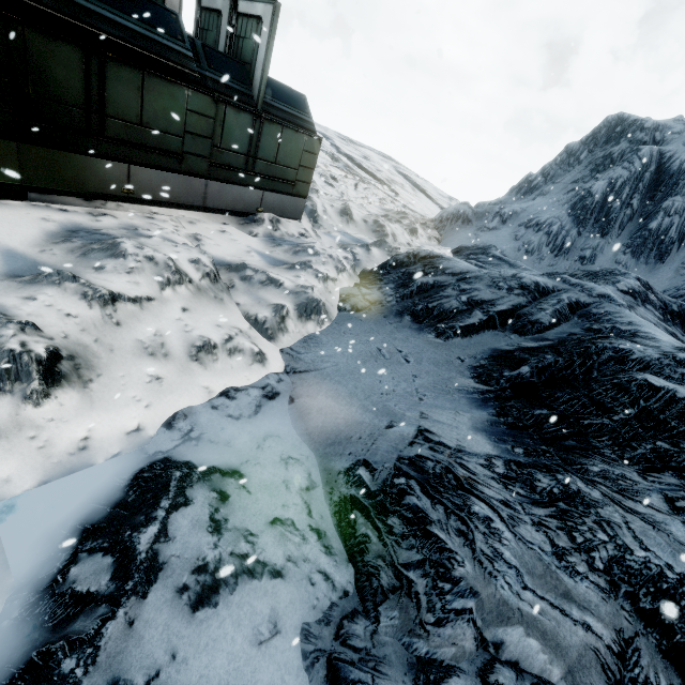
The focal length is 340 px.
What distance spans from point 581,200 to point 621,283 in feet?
36.6

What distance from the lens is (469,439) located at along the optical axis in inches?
197

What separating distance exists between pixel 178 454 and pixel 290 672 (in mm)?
2471

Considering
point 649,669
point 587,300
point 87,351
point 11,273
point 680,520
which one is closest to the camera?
point 649,669

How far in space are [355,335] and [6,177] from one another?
23.1 feet

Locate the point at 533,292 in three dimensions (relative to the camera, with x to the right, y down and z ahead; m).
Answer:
(5.16, -1.35, 9.26)

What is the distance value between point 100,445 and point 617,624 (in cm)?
530

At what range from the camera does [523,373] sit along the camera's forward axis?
6.35 meters

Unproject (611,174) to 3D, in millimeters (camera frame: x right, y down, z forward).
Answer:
(15080, -9384, 19188)

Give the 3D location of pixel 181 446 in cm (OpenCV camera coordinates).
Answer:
(-202, 131, 430)

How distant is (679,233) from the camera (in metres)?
17.8

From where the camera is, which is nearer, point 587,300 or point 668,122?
point 587,300

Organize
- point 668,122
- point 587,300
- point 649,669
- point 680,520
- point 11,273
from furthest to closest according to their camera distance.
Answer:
point 668,122
point 587,300
point 11,273
point 680,520
point 649,669

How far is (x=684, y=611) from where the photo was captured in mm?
2805

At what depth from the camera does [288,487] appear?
165 inches

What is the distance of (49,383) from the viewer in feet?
12.4

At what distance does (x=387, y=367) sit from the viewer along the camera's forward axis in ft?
21.7

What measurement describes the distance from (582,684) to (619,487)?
7.00 feet

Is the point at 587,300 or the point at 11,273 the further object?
the point at 587,300

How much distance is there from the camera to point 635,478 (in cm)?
402

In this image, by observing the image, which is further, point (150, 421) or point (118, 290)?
point (118, 290)

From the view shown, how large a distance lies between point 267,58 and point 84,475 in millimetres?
9770

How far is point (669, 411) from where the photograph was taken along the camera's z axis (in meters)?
4.61
